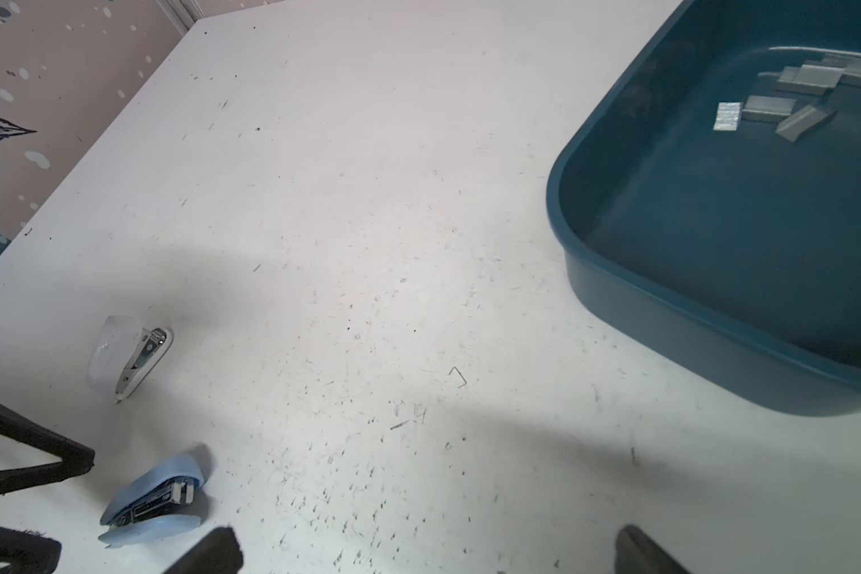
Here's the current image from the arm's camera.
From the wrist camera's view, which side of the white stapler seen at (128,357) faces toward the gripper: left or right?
Right
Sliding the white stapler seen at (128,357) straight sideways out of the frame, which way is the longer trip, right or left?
Right
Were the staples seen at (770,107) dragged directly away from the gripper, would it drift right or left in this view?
Right
